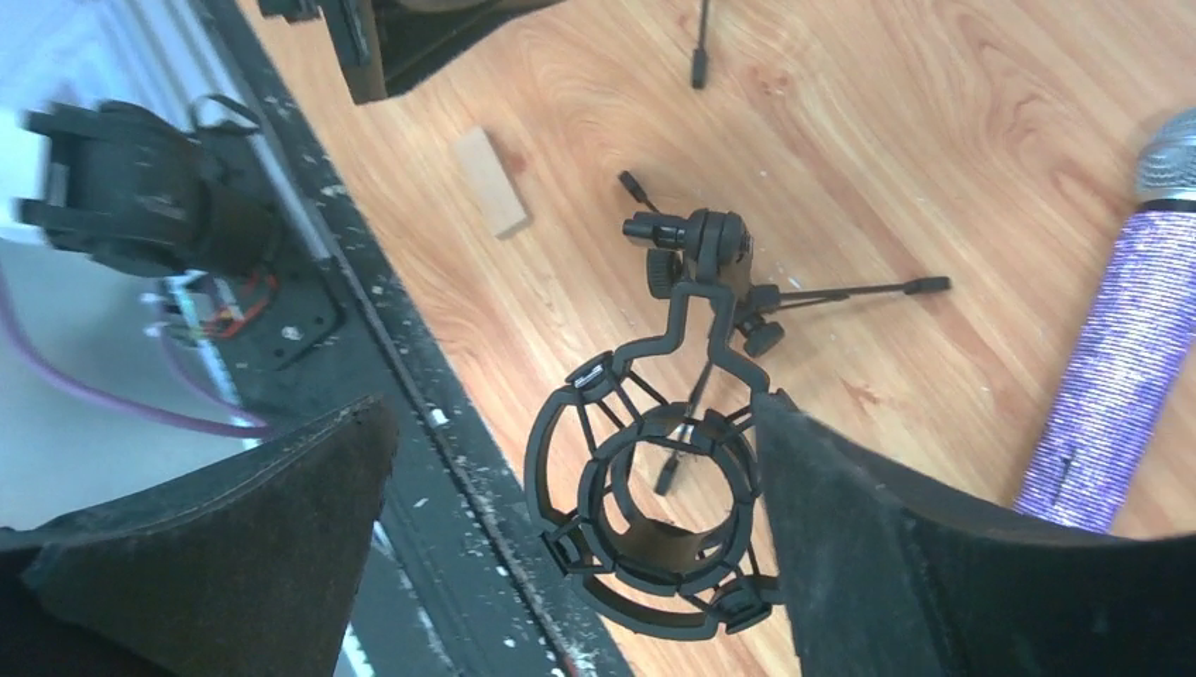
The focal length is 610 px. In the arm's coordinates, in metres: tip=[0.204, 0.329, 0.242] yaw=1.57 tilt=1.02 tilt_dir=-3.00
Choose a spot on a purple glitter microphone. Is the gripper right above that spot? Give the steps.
Purple glitter microphone: pixel (1114, 381)
Where the gripper would land: (675, 410)
Gap right in the image ≈ 0.213 m
Gap up in the image ≈ 0.012 m
Image right, in the arm's axes = (cos(yaw), sin(yaw)) = (cos(1.57), sin(1.57)) = (0.001, 1.000)
Image up, in the arm's axes = (-sin(yaw), cos(yaw)) = (-1.000, 0.001)
Move = gap right × image right + gap up × image up = 0.213 × (0.001, 1.000) + 0.012 × (-1.000, 0.001) = (-0.012, 0.213) m
Target = tip + move = (0.204, 0.329) + (-0.012, 0.213) = (0.192, 0.542) m
Length of the move = √((-0.012)² + 0.213²) = 0.213 m
Lined up (within 0.02 m)? 0.213 ≥ 0.02, so no
